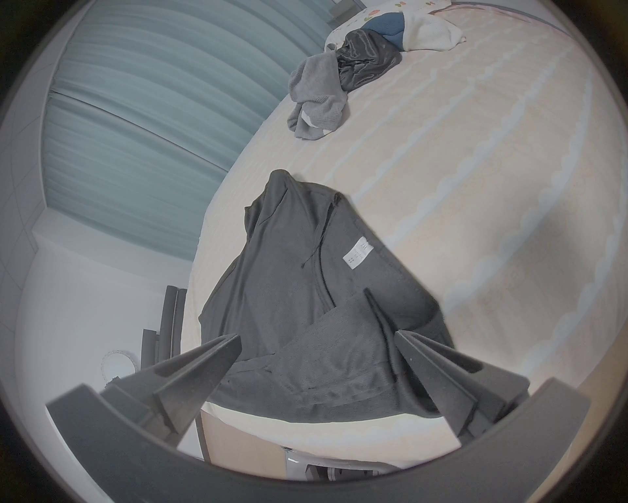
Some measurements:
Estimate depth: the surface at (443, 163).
About 13.4 cm
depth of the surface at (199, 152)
About 119.5 cm
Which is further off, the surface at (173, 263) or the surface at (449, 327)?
The surface at (173, 263)
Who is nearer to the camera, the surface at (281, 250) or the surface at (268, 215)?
The surface at (281, 250)
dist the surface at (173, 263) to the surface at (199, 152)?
About 168.3 cm
